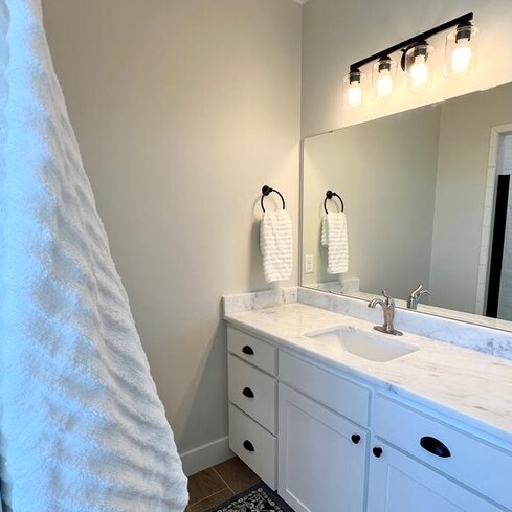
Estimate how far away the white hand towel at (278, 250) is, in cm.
199.8
